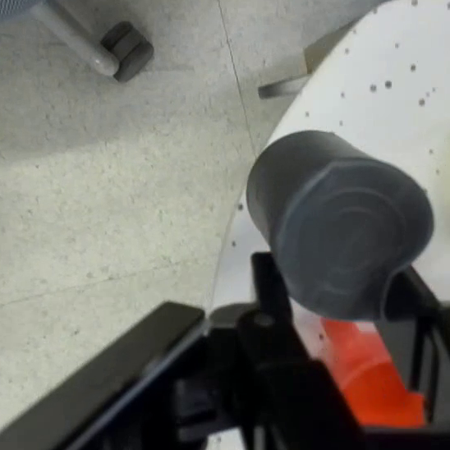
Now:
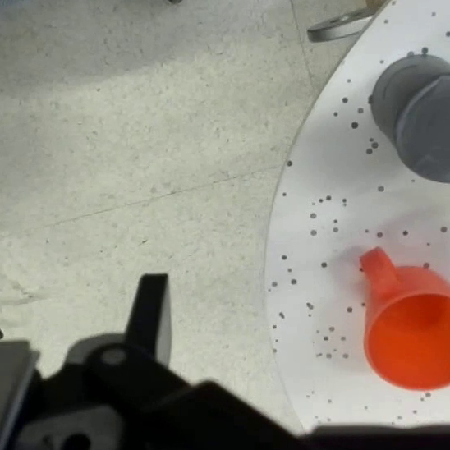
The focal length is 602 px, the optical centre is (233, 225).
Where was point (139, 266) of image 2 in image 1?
[68, 360]
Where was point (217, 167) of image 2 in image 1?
[158, 252]
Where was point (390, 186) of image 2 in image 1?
hidden
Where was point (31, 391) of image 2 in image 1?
on the gripper
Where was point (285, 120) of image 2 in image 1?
[231, 205]
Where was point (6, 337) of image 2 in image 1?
out of view
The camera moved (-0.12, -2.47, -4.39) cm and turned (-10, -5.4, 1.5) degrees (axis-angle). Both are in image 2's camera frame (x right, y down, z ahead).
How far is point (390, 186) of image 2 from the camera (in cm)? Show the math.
Same point in image 1: hidden, so can't triangulate
Depth by eye: about 31.0 cm
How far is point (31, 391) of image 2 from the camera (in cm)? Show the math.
Same point in image 1: it moves with the camera, so can't triangulate
Depth by eye: about 10.4 cm
